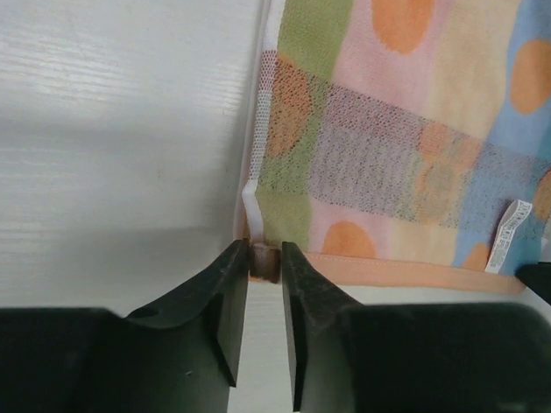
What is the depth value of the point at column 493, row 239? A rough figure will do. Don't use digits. twenty-four centimetres
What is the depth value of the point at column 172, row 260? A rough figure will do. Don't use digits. sixteen centimetres
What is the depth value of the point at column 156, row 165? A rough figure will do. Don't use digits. fifteen centimetres
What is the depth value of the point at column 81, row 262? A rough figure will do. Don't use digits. fifteen centimetres
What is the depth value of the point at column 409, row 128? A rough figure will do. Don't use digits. nineteen centimetres
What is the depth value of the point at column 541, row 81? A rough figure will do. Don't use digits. twenty-three centimetres
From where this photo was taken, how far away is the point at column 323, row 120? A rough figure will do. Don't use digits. seventeen centimetres
